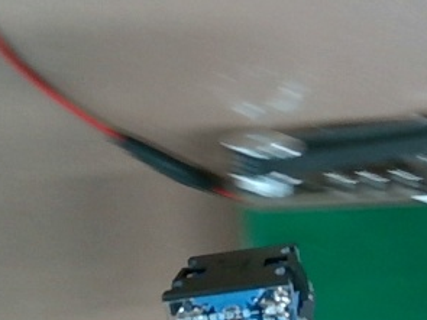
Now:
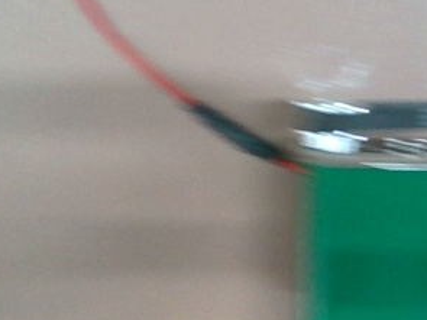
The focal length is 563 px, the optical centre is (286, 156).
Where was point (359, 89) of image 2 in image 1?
[298, 110]
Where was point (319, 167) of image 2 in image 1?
[255, 211]
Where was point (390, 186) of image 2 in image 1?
[329, 225]
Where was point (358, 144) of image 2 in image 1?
[292, 187]
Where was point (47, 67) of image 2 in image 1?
out of view
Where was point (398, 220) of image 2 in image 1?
[340, 258]
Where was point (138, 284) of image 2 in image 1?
[79, 318]
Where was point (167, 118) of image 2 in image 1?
[94, 151]
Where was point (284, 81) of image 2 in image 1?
[216, 107]
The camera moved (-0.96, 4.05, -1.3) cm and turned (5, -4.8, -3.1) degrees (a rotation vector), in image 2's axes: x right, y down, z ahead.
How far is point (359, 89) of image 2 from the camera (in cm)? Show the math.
In image 1: (298, 110)
Lens distortion: small
Without the rotation = (298, 110) rotated by (-5, 4.8, 3.1) degrees = (346, 161)
Parallax in y = 161 - 89 = 72 px
Pixels from centre = 161 - 156 = 5 px
Depth = (focal length * move down - pixels from centre * move ahead) / parallax = (563 * 4.05 - 5 * (-1.3)) / 72 = (2280.15 - (-6.5)) / 72 = 2286.65 / 72 = 31.8 cm
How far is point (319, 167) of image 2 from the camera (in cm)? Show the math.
In image 1: (255, 211)
Lens distortion: small
Without the rotation = (255, 211) rotated by (-5, 4.8, 3.1) degrees = (298, 261)
Parallax in y = 261 - 167 = 94 px
Pixels from centre = 261 - 156 = 105 px
Depth = (focal length * move down - pixels from centre * move ahead) / parallax = (563 * 4.05 - 105 * (-1.3)) / 94 = (2280.15 - (-136.5)) / 94 = 2416.65 / 94 = 25.7 cm
